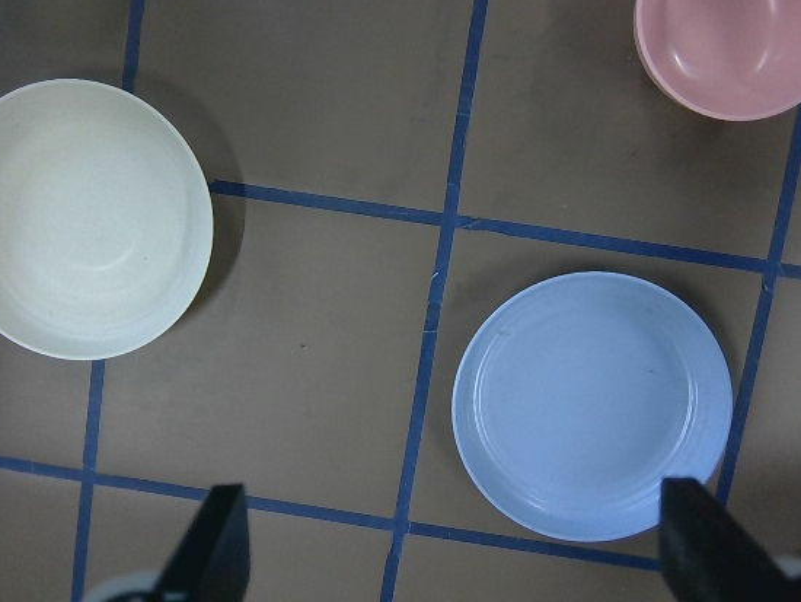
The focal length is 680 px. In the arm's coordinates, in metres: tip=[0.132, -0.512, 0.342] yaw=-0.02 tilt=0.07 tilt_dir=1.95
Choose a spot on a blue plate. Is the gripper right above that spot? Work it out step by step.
Blue plate: at (593, 405)
Going straight down, the gripper lands at: (430, 308)
Gap right in the picture ≈ 0.121 m
Gap up in the picture ≈ -0.077 m
Picture right, in the arm's axes = (cos(yaw), sin(yaw)) = (cos(-0.02), sin(-0.02)) = (1.000, -0.020)
Picture up, in the arm's axes = (-sin(yaw), cos(yaw)) = (0.020, 1.000)
Move = gap right × picture right + gap up × picture up = 0.121 × (1.000, -0.020) + (-0.077) × (0.020, 1.000) = (0.119, -0.079) m
Goal = tip + move = (0.132, -0.512) + (0.119, -0.079) = (0.251, -0.591) m
Length of the move = √(0.119² + (-0.079)²) = 0.143 m
Lined up (within 0.02 m)? 0.143 ≥ 0.02, so no
